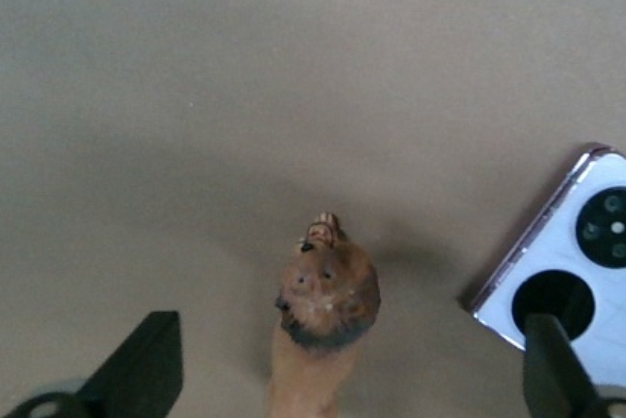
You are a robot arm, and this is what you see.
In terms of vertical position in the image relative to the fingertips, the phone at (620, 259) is further up.
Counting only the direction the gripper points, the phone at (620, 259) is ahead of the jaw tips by 5.6 cm.
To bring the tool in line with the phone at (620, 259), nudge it right.
